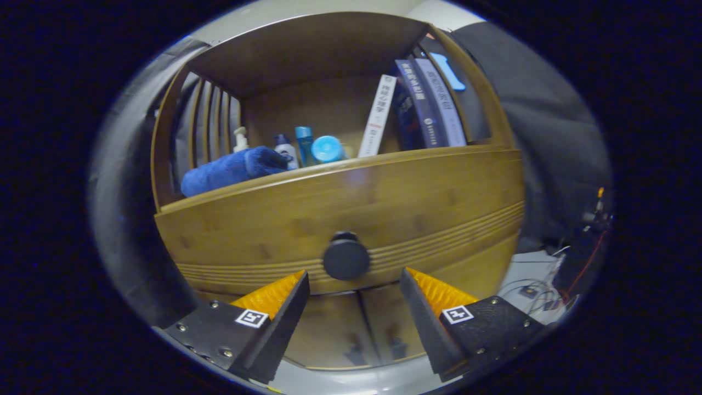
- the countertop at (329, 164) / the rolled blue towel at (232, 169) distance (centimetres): 15.2
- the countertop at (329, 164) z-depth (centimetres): 15.7
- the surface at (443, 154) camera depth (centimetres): 16.1
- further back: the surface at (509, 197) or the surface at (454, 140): surface at (454, 140)
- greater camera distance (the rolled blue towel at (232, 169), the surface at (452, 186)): rolled blue towel at (232, 169)
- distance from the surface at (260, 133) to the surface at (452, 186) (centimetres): 54.1
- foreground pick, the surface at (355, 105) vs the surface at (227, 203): surface at (227, 203)
